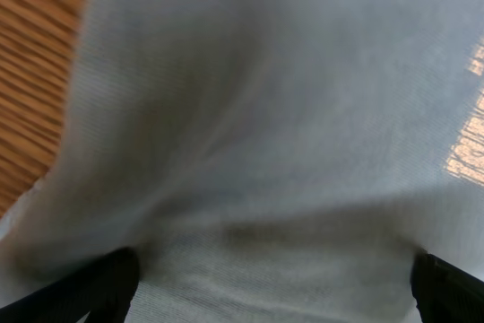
- To line the hand up with the cloth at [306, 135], how far left or right, and how far up or down (m)? Round it.
- 0.01 m right / 0.04 m up
- Where along the depth axis is the cloth, counting from the camera (m)? Round it.
- about 0.09 m
